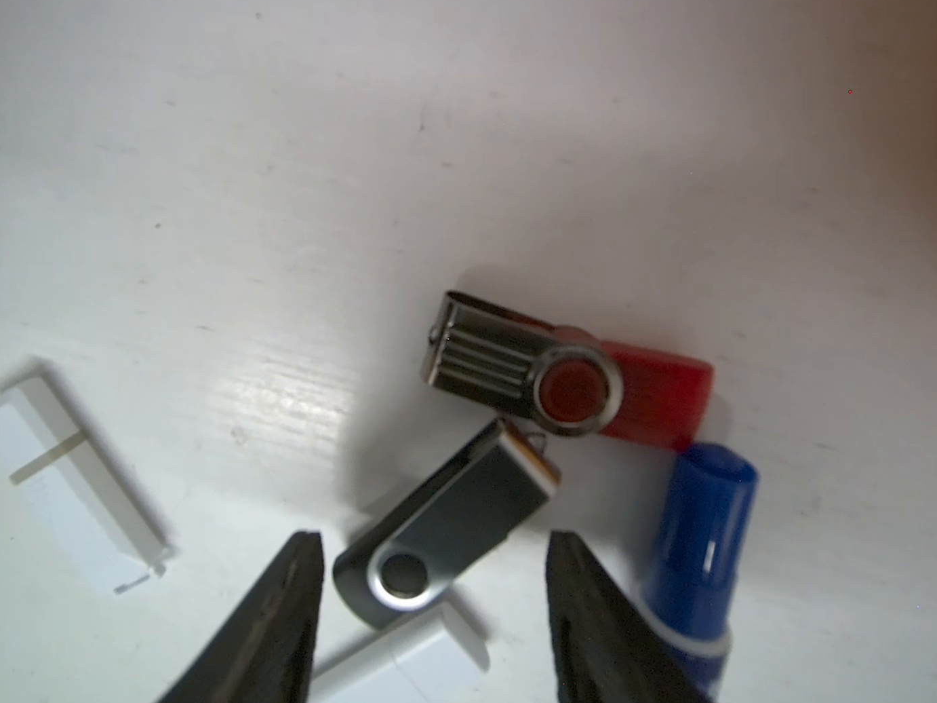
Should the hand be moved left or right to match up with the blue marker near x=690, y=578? right
